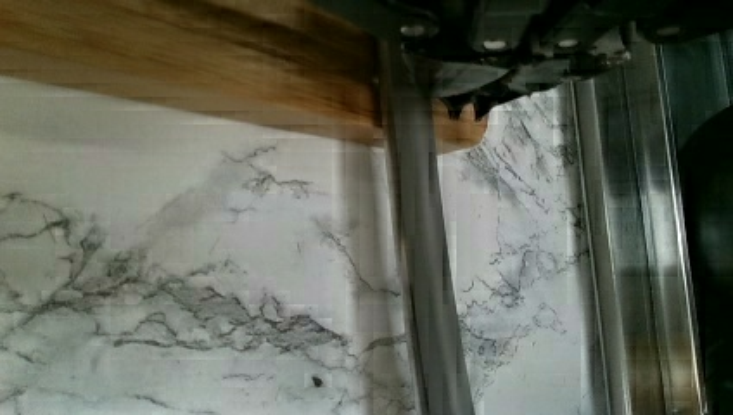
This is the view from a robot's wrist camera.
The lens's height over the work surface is 0.14 meters.
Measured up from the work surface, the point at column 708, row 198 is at 0.06 meters.
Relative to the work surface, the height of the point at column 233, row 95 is 0.02 meters.
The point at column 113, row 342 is 0.00 meters above the work surface.
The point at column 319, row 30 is 0.02 meters above the work surface.
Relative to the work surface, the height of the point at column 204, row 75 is 0.02 meters.
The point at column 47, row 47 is 0.02 meters above the work surface.
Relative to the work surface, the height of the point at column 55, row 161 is 0.00 meters.
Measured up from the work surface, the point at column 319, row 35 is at 0.02 meters.
